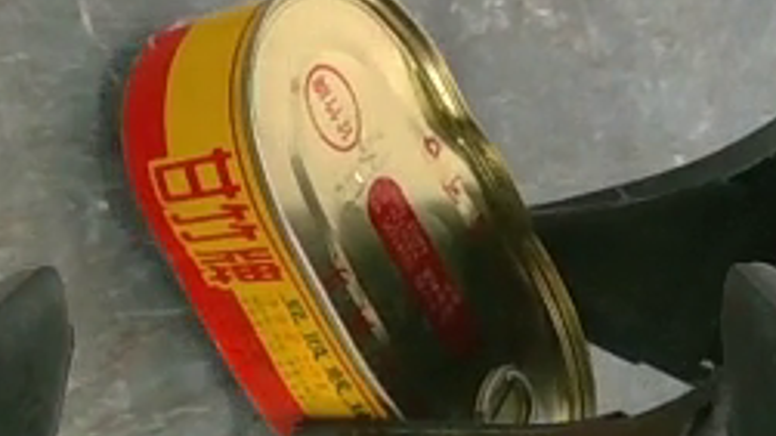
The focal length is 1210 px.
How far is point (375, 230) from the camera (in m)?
0.262
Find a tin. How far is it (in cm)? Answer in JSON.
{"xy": [323, 190], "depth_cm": 25.2}
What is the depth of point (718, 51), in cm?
51.4
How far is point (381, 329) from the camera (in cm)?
25.7
